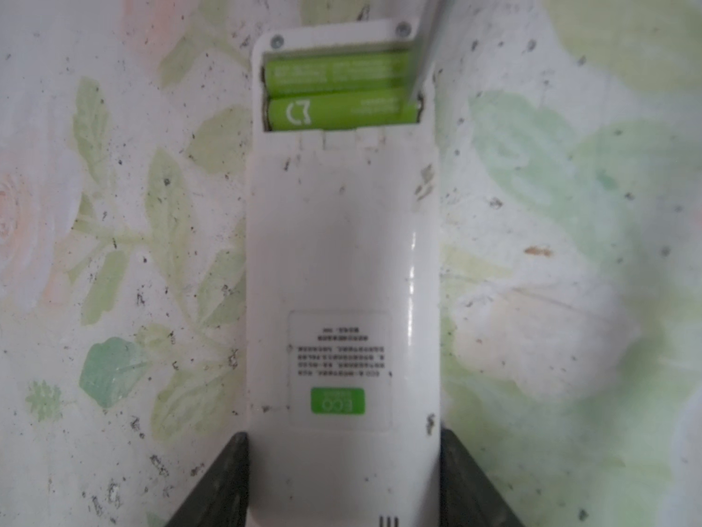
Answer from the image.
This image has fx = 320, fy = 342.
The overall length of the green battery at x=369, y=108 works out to 0.043 m.
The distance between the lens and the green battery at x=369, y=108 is 0.088 m.
